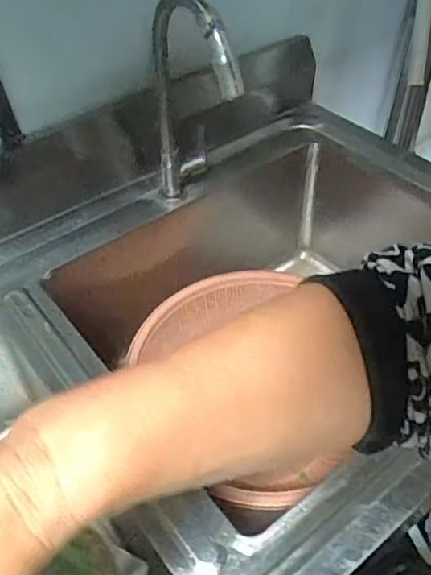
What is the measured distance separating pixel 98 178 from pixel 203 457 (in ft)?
2.17

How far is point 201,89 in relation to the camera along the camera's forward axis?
0.82 metres

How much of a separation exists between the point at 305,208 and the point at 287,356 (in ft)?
2.58

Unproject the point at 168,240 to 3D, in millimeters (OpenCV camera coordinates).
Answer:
(-80, -80, 965)

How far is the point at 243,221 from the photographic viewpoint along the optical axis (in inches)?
39.01

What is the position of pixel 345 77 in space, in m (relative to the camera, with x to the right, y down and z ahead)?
(0.257, -0.415, 1.128)

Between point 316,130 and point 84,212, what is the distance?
400 mm

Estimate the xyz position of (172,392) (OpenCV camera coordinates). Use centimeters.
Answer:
(-1.6, 3.8, 20.8)

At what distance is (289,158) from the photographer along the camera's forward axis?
90.9 cm

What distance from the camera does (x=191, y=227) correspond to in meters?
0.97

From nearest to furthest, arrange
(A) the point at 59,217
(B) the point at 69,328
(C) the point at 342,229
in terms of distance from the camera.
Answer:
(B) the point at 69,328 → (A) the point at 59,217 → (C) the point at 342,229

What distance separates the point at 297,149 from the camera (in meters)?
0.91

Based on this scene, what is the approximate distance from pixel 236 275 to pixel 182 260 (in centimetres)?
17.1

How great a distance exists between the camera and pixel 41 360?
0.61 m

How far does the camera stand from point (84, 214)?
2.570 ft

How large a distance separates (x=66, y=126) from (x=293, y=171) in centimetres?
37.2

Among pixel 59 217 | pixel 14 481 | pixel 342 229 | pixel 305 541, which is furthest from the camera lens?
pixel 342 229

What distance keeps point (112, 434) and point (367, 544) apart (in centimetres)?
36.0

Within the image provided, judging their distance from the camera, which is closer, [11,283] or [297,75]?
[11,283]

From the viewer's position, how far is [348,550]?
47.0 cm

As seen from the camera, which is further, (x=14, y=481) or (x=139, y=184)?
(x=139, y=184)

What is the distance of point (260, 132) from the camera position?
0.92 m
